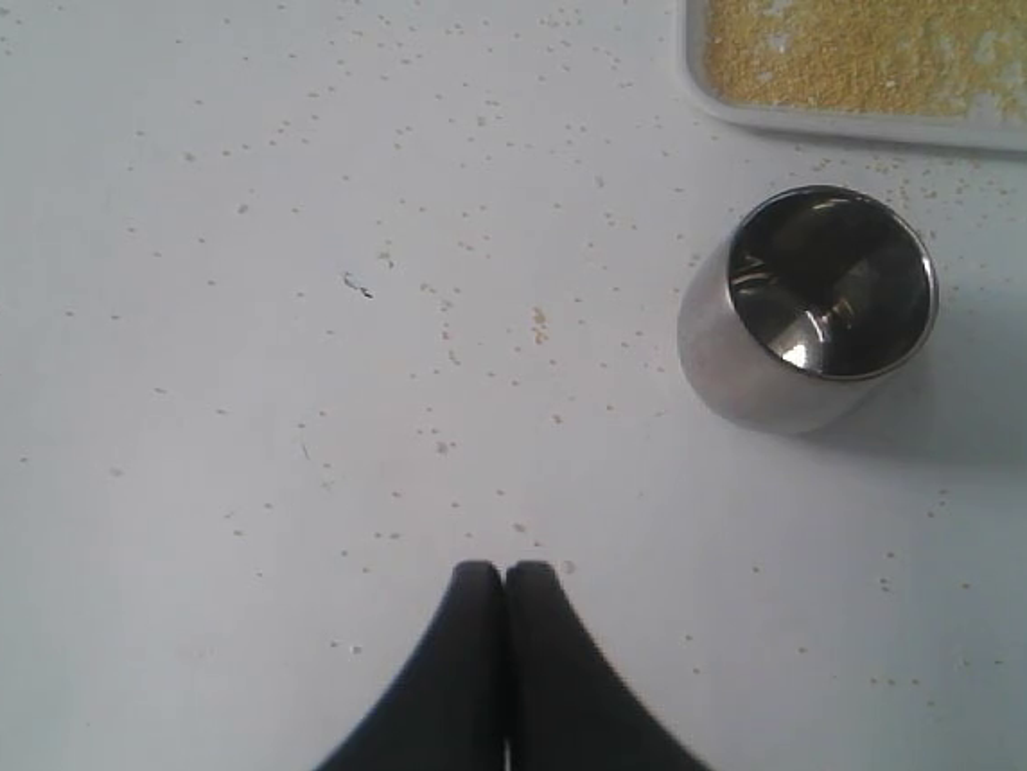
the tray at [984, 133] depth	370 millimetres
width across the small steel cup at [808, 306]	87 millimetres
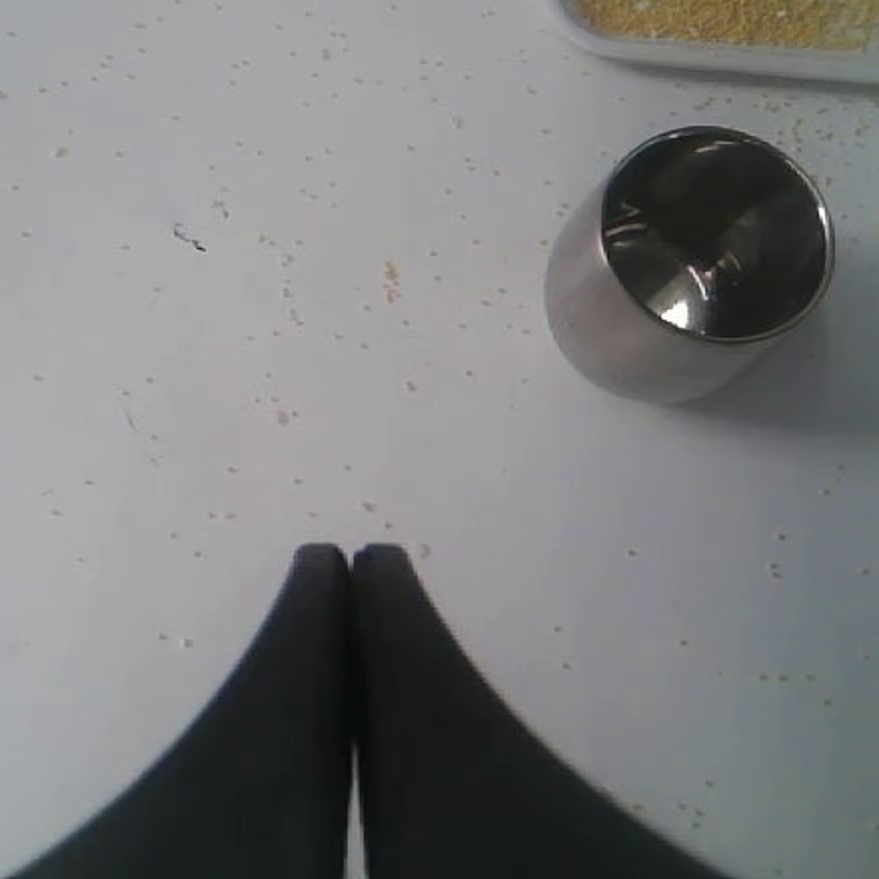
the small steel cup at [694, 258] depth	336 millimetres
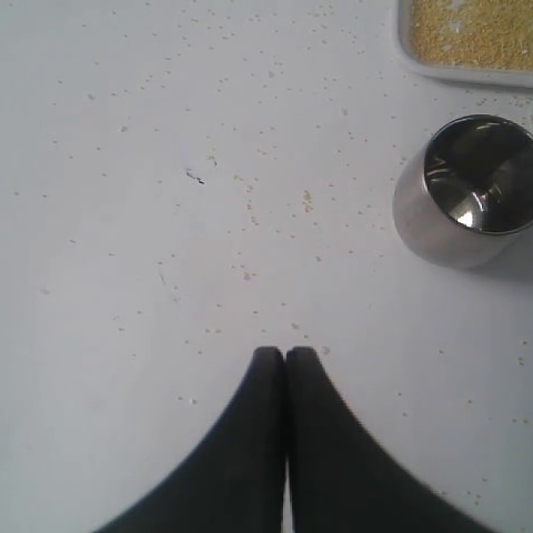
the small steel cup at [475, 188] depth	336 millimetres
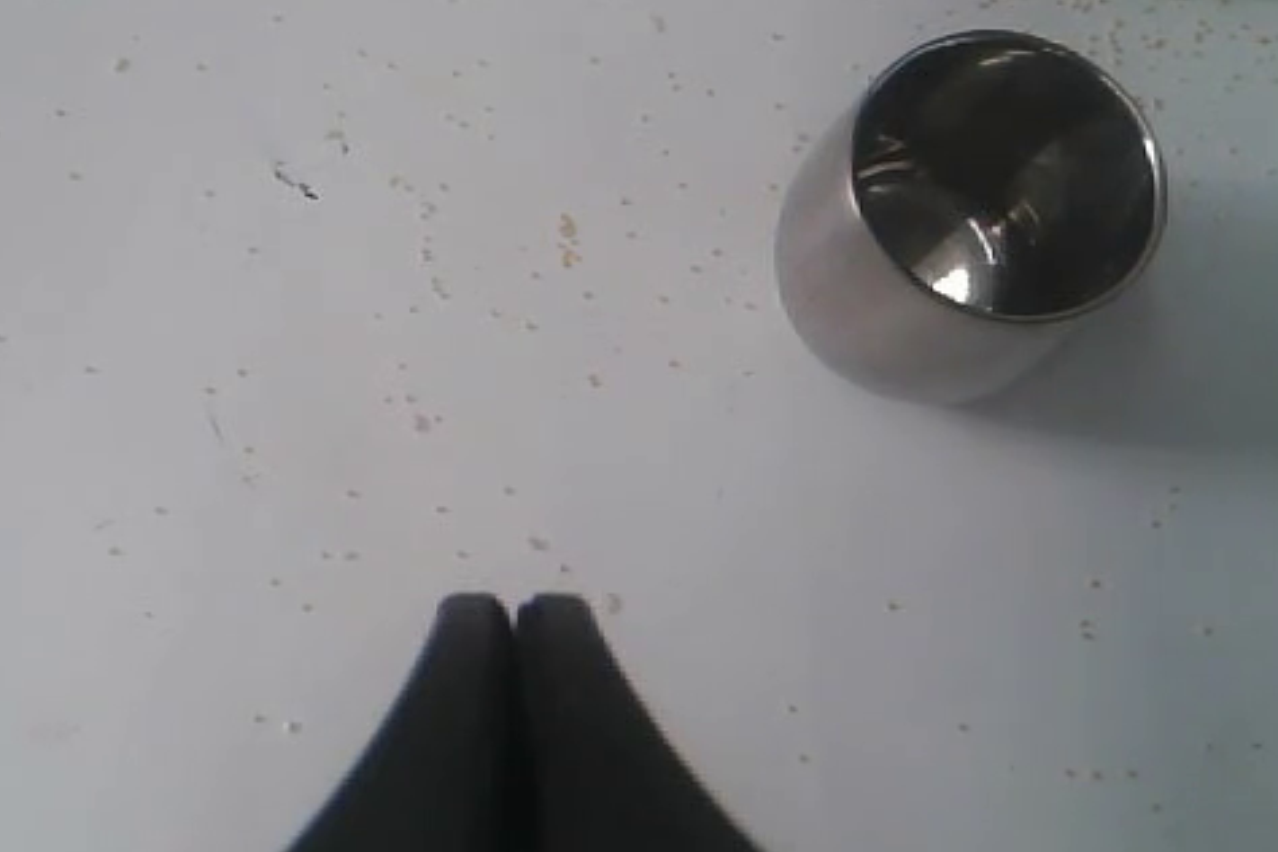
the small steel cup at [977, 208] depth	336 millimetres
